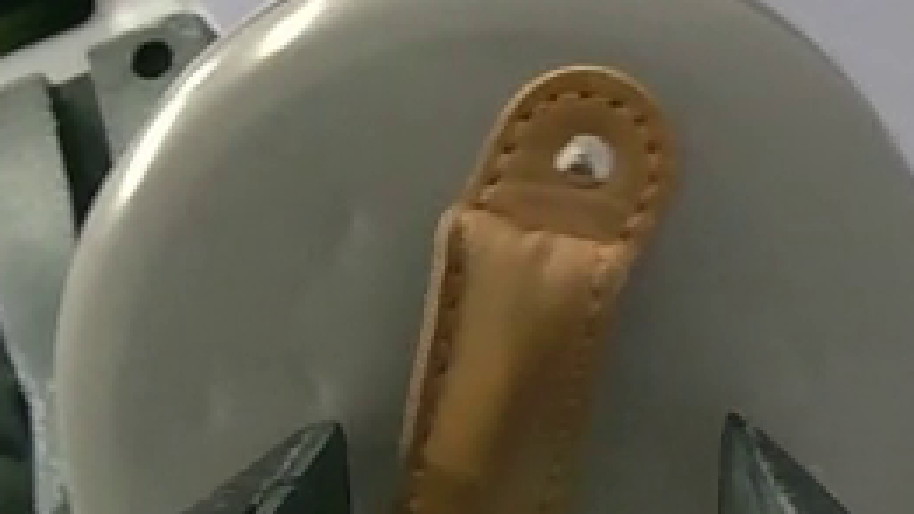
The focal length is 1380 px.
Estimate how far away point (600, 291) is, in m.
0.13
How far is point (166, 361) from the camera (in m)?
0.14
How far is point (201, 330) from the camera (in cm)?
14.4
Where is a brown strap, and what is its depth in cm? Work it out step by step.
Location: (481, 508)
Opposite edges: (413, 397), (583, 442)
Size in the image = sqrt((583 - 413)^2 + (442 - 397)^2) = 176 px
True size ≈ 1.8 cm
Depth = focal length * true size / size in the image = 1380 * 1.8 / 176 = 14.1 cm
